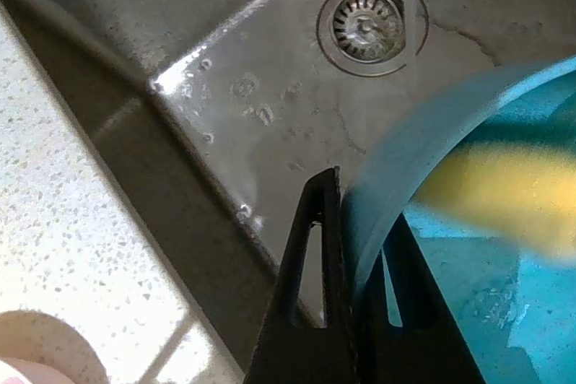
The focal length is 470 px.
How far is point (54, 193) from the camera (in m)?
0.26
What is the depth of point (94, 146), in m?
0.27
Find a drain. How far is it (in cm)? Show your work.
Pixel: (359, 23)
Opposite edges: (317, 25), (404, 25)
Size in pixels = 404 - 317 = 87 px
Actual size ≈ 8.6 cm
Distance from the camera = focal length * actual size / size in pixels = 470 * 8.6 / 87 = 46.5 cm
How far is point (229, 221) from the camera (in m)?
0.43
